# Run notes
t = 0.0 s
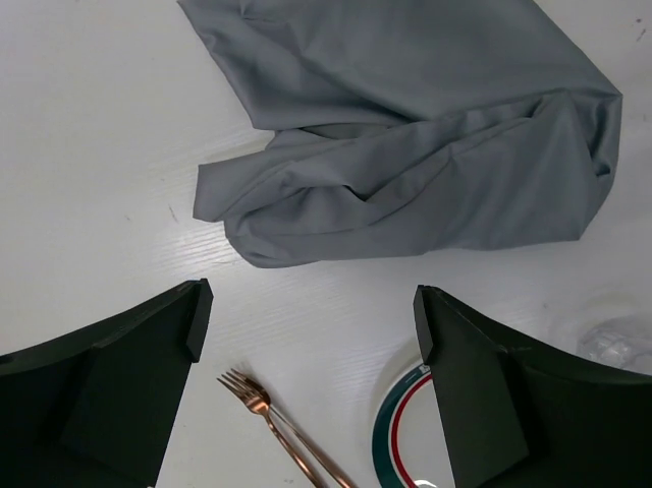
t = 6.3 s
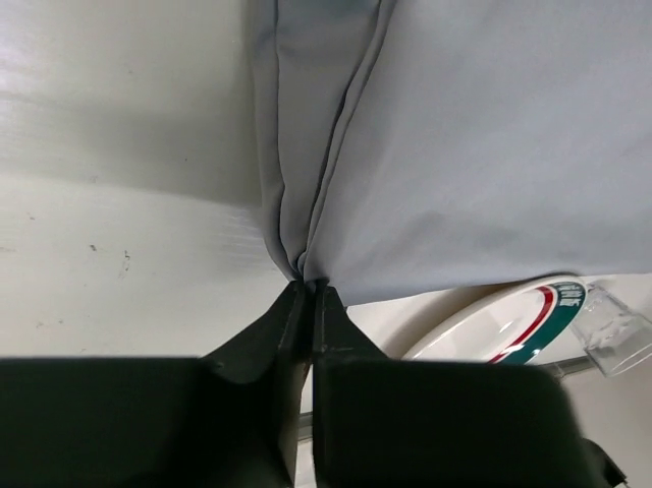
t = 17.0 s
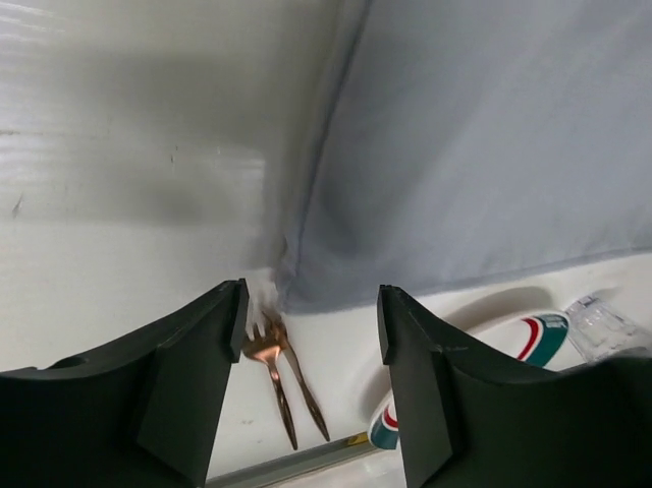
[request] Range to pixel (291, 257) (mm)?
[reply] Roughly 180 mm.
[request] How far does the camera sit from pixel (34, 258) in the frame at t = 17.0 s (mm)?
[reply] Roughly 139 mm.
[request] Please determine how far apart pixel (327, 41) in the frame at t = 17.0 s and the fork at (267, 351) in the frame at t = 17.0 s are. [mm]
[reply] Roughly 159 mm.
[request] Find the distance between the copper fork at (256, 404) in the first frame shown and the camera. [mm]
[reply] Roughly 395 mm.
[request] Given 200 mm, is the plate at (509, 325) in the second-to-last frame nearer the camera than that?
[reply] No.
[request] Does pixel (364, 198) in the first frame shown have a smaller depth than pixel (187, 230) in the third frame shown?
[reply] No.
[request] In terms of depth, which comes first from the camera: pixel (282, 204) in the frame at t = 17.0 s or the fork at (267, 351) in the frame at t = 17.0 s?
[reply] Pixel (282, 204) in the frame at t = 17.0 s.
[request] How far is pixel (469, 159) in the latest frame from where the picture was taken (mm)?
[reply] Roughly 181 mm.
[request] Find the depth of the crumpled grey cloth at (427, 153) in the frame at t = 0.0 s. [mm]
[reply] Roughly 327 mm.
